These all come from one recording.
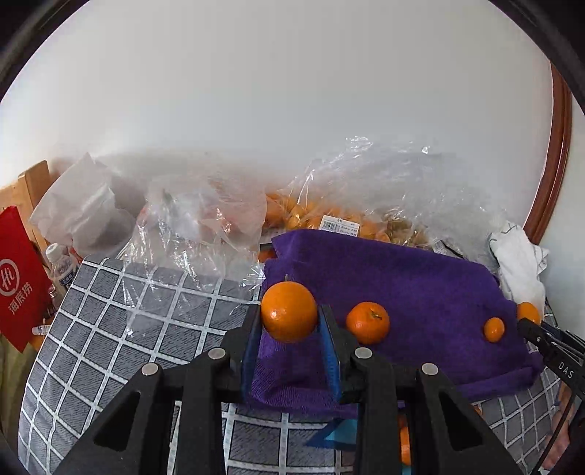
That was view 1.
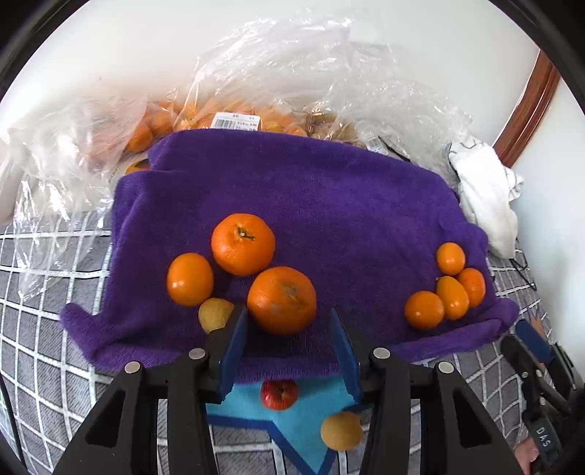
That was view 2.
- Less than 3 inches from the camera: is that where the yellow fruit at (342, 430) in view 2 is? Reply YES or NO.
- NO
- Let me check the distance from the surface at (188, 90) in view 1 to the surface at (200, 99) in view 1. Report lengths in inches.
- About 1.3 inches.
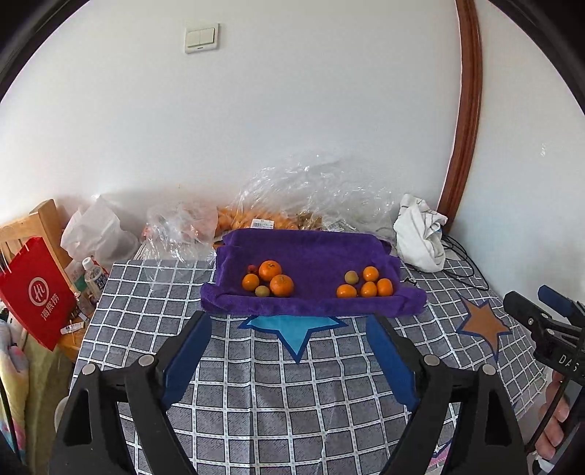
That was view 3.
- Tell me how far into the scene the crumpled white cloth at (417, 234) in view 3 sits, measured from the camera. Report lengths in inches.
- About 18.7 inches from the camera.
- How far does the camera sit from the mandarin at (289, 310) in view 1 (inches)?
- Estimated at 4.2 inches.
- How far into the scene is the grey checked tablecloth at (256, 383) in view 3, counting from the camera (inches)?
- About 10.4 inches from the camera.
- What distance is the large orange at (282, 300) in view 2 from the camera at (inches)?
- 4.5 inches.
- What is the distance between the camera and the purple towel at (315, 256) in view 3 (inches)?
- It's 19.7 inches away.
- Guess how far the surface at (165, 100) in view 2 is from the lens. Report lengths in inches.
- It's 8.4 inches away.
